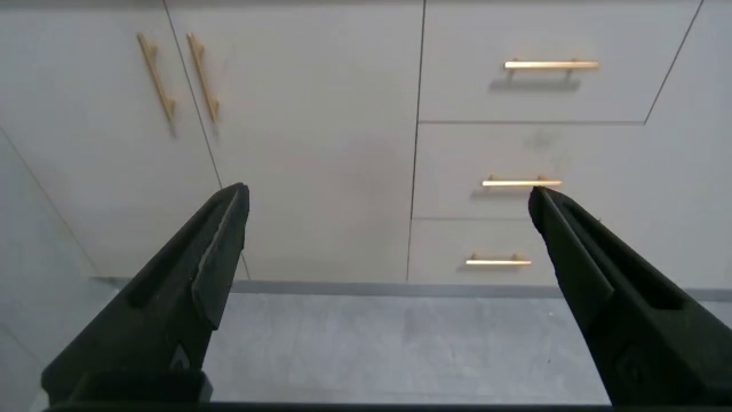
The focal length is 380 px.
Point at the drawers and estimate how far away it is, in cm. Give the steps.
Position in the image: (549, 103)
Edge pixels: (423, 62), (670, 61)
Span in pixels = √((670 − 423)² + (62 − 61)²) = 247 px
Physical span ≈ 37.0 cm
Depth = focal length × physical span / span in pixels = 380 × 37.0 / 247 = 56.9 cm
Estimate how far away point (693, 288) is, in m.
0.876
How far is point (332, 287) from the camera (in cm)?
95.1
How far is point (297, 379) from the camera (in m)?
0.821
